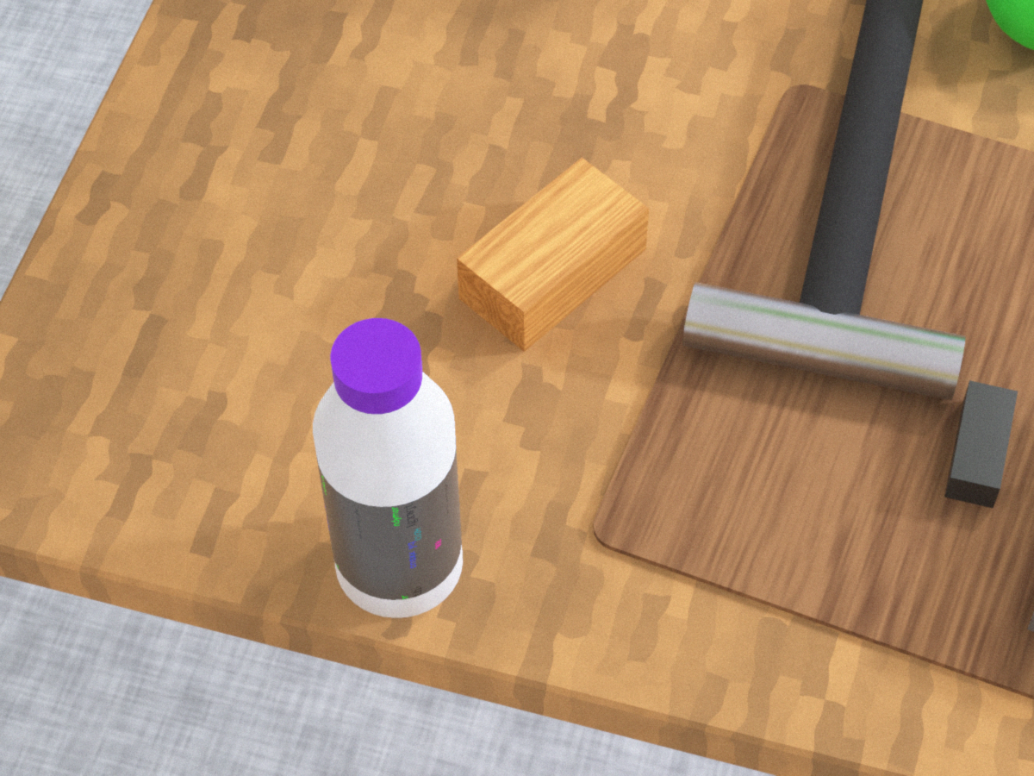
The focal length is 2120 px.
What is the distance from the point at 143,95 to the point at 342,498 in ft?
0.953

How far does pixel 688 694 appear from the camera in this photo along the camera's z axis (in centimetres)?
79.0

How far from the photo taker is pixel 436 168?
92.7 cm

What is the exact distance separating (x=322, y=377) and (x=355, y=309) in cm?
3.6

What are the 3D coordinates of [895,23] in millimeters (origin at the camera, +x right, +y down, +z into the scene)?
(167, -160, 933)

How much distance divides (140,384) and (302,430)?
71 millimetres

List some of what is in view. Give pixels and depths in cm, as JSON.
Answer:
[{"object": "bottle", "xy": [389, 472], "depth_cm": 72.1}, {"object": "block", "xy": [552, 253], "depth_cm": 86.6}]

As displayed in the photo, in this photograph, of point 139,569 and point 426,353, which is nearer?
point 139,569

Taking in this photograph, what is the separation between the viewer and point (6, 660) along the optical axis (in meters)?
1.683

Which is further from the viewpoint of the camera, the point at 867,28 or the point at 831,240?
the point at 867,28

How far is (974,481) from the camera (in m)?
0.818

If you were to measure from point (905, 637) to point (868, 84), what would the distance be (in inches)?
9.97

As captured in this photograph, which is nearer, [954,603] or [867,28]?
[954,603]

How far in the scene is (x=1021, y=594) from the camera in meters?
0.808

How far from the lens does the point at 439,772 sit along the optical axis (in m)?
1.628

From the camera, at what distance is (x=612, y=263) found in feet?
2.903

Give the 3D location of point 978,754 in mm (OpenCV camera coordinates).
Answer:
(169, 134, 776)

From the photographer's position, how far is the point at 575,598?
81.2 centimetres
